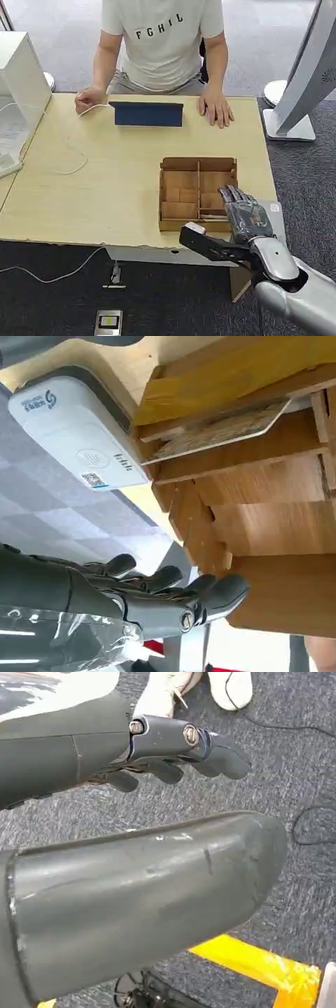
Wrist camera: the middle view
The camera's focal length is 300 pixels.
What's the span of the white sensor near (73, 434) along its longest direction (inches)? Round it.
approx. 5 inches
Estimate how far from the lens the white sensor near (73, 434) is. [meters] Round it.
approx. 0.25 meters
